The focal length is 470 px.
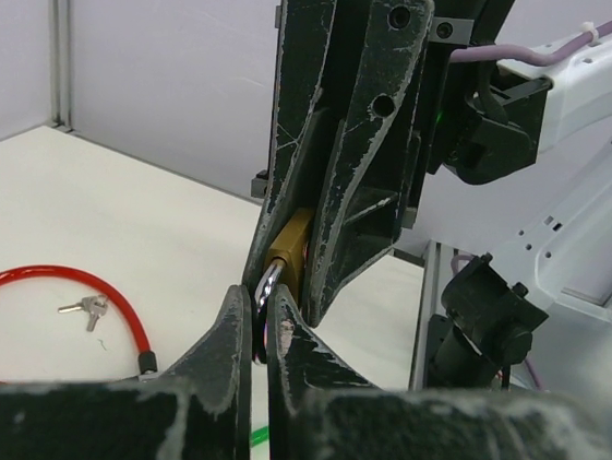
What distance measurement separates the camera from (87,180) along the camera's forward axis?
27.42 inches

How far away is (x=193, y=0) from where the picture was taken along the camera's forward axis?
72.8 cm

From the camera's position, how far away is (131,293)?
0.525 metres

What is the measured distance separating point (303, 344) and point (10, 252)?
1.817ft

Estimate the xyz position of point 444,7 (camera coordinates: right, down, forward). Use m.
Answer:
(0.067, -0.108, 0.235)

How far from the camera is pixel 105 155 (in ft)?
2.545

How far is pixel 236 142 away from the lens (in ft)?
2.695

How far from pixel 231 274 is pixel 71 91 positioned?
539 mm

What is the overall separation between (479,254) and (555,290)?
35.7 centimetres

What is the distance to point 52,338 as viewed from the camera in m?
0.447

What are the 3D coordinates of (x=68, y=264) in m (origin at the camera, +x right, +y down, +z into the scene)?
(-0.282, 0.041, 0.536)

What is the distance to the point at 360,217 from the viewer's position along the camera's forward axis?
0.189 m

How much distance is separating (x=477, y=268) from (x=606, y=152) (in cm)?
15.0

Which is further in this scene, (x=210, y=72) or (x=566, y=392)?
(x=210, y=72)

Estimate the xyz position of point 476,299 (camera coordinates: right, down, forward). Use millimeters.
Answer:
(163, 68, 468)

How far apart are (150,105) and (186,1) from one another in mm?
192

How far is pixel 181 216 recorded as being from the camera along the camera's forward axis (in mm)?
679

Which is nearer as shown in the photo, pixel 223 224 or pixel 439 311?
pixel 439 311

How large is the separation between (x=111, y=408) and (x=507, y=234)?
0.813 meters

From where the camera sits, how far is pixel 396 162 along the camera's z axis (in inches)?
7.51

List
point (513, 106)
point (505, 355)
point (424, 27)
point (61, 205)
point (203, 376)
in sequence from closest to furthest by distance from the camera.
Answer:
point (203, 376)
point (424, 27)
point (513, 106)
point (505, 355)
point (61, 205)

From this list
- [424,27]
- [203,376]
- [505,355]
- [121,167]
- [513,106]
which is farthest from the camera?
[121,167]

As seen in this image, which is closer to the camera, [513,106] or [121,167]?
[513,106]
